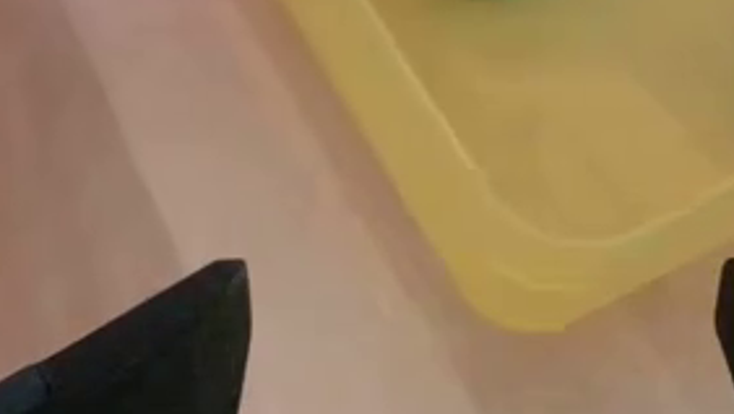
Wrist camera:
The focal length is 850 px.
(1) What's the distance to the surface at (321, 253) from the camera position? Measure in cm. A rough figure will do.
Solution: about 22 cm
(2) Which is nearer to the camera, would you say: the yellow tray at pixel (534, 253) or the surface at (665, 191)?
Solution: the yellow tray at pixel (534, 253)
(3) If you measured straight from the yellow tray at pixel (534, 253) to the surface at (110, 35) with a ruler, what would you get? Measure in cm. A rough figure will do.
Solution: about 16 cm
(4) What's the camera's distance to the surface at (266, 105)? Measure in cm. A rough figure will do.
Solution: about 24 cm
